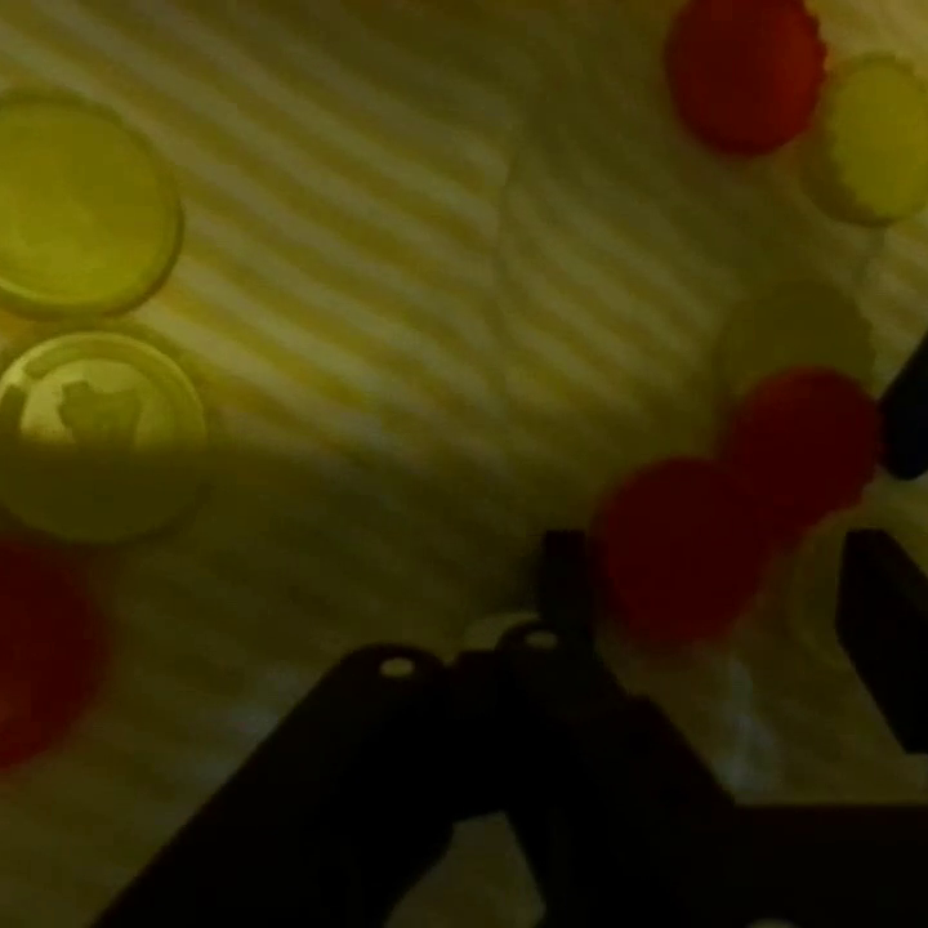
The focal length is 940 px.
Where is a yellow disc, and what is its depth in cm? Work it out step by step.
Pixel: (45, 178)
Edge pixels: (52, 92), (52, 317)
Size in pixels = 317 - 92 = 225 px
Real size ~ 3.2 cm
Distance = focal length * real size / size in pixels = 940 * 3.2 / 225 = 13.4 cm
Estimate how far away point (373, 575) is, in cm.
15.1
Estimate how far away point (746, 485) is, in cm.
17.0
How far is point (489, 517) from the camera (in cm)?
15.7
